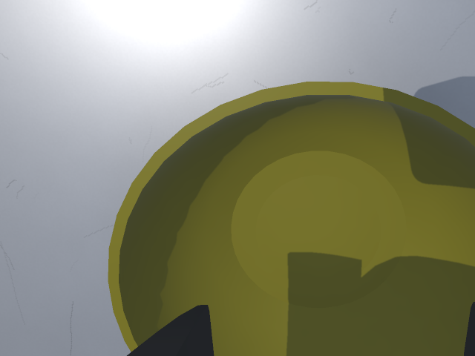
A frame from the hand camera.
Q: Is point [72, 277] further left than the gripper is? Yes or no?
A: yes
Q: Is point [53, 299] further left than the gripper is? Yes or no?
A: yes
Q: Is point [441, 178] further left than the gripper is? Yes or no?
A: no
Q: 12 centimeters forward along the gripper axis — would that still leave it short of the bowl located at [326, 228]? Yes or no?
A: no
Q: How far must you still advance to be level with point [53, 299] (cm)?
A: about 5.9 centimeters
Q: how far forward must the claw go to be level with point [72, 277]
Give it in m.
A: about 0.059 meters
